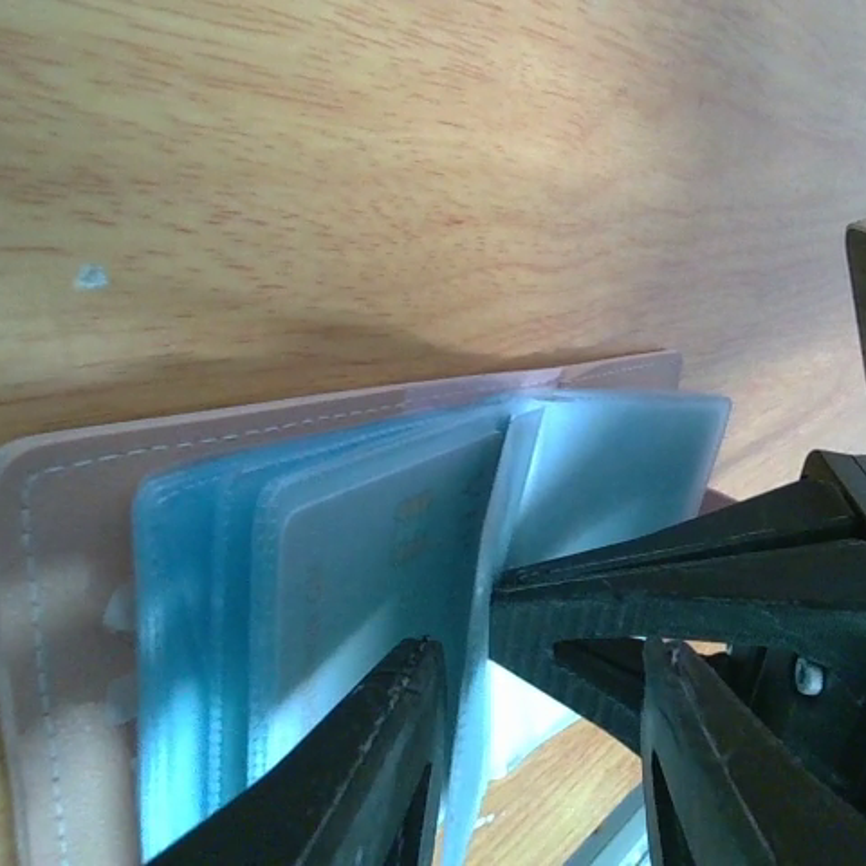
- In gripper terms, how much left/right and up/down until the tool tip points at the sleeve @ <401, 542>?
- 0.023 m left / 0.007 m up
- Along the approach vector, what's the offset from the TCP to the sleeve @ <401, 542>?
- 0.021 m
